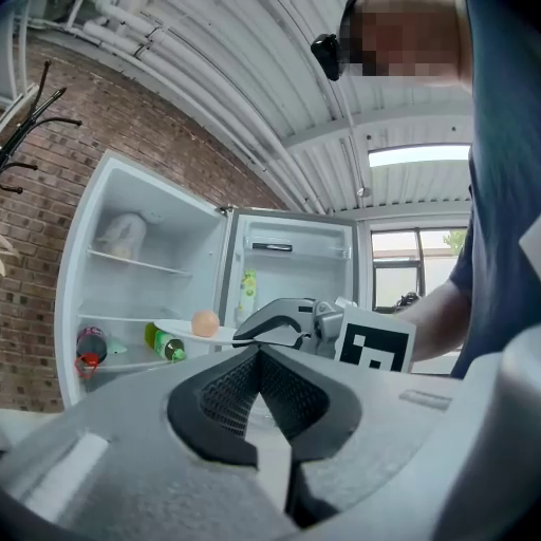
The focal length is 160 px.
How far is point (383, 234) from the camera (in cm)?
309.5
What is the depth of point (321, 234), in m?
0.551
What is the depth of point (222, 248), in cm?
58.7
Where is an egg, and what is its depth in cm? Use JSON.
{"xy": [204, 321], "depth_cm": 20.5}
